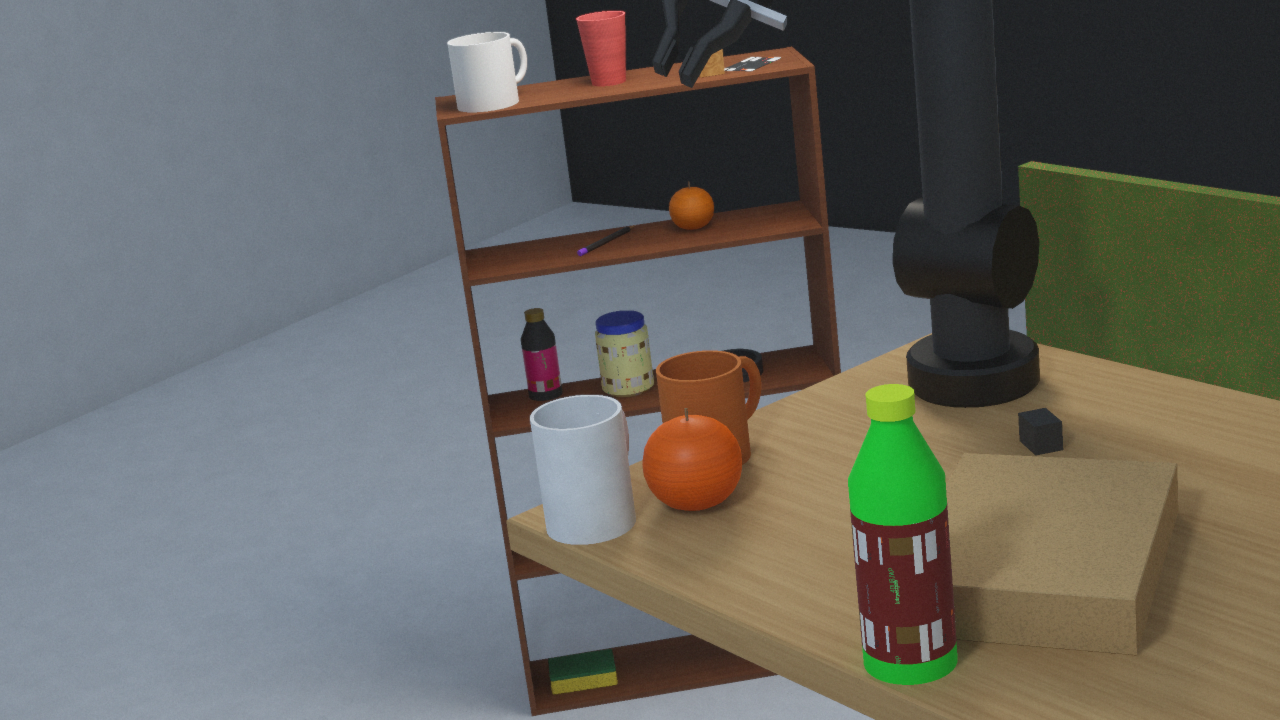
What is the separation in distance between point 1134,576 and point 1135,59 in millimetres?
3588

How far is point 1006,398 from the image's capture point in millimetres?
1600

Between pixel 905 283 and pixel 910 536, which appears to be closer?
pixel 910 536

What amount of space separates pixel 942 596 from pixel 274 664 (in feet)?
7.362

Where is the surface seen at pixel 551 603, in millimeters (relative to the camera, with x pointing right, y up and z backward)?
(-158, -436, -3318)

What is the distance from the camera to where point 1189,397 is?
61.78 inches

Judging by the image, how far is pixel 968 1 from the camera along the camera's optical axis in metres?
1.505

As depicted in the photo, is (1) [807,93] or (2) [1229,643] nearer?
(2) [1229,643]

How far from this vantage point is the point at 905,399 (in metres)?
1.139

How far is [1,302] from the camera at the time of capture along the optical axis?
4337 millimetres

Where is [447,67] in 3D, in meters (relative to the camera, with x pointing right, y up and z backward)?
(-0.559, 0.850, -5.389)

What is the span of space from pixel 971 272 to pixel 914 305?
3.051 metres

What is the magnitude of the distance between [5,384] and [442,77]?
1622mm

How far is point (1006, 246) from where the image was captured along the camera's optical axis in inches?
61.67

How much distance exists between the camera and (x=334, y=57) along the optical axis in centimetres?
504.5

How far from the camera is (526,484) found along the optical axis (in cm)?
383.2

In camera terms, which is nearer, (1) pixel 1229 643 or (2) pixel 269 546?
(1) pixel 1229 643
